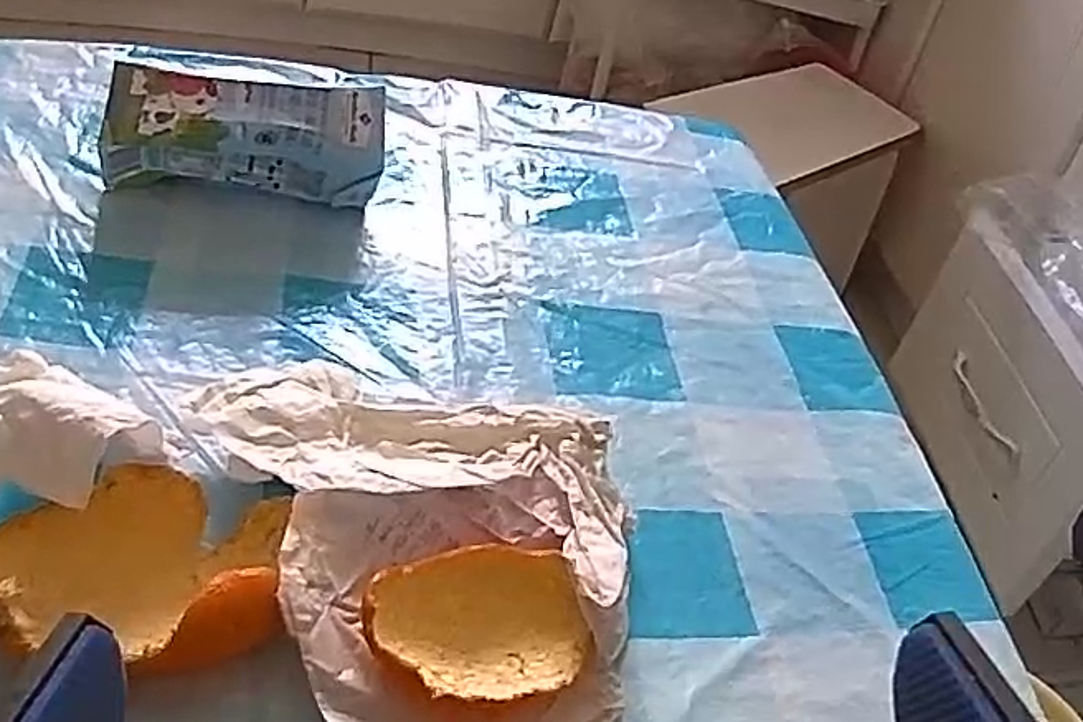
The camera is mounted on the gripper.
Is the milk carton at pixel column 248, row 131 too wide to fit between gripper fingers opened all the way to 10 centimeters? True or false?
false

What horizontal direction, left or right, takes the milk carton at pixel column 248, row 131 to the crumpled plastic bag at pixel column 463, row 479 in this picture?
right

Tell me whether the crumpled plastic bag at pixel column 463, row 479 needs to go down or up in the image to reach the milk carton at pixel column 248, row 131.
up

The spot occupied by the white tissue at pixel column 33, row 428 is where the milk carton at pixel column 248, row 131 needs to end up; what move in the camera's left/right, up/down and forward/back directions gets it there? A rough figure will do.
left 3 centimeters, down 11 centimeters, back 15 centimeters

